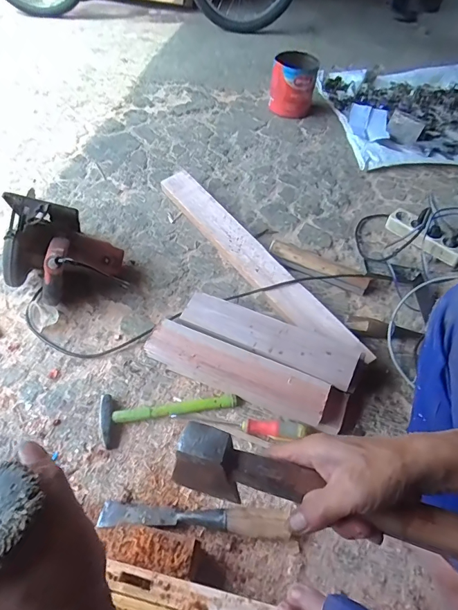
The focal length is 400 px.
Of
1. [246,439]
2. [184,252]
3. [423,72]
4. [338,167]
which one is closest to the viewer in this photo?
[246,439]

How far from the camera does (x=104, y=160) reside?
113.6cm

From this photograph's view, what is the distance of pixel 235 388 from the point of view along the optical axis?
68.6cm

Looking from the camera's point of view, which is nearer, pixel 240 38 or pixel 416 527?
pixel 416 527

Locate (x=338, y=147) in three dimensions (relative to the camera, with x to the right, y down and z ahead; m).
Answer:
(0.349, -0.501, 1.263)

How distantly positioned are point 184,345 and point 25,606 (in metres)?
0.515

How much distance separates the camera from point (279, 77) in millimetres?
1236

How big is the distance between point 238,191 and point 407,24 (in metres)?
1.471

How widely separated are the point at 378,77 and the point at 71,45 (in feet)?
3.987

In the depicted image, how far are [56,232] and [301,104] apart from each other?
3.146 feet

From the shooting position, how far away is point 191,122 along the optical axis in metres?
1.294

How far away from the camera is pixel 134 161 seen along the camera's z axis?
114.7 centimetres

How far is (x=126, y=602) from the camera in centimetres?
43.8

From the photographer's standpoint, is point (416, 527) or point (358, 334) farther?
point (358, 334)

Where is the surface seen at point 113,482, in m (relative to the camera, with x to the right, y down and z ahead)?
(-0.184, 0.283, 0.634)

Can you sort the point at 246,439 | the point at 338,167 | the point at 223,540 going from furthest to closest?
the point at 338,167 → the point at 246,439 → the point at 223,540

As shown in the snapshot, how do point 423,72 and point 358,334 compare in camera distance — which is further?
point 423,72

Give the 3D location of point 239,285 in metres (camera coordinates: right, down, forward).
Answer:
(0.023, -0.043, 0.894)

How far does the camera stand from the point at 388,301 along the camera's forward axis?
0.889 m

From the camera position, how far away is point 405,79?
5.026 ft

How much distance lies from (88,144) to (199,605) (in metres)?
1.153

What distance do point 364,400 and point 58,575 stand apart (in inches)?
24.67

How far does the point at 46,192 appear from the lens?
3.431ft
